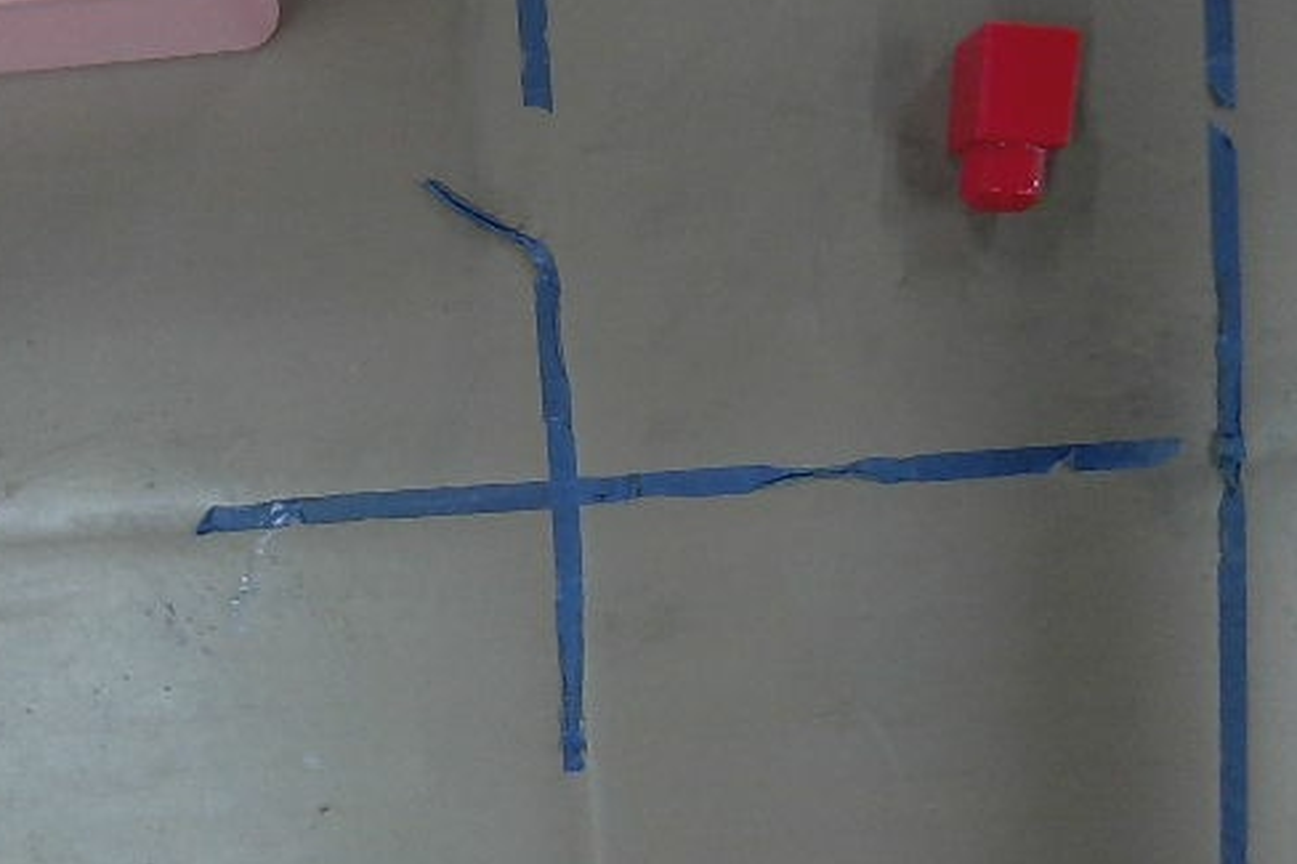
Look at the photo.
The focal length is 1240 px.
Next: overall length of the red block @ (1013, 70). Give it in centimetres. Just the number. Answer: 5.8
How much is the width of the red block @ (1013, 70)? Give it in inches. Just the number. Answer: 1.5
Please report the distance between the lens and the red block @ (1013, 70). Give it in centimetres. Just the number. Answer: 39.8
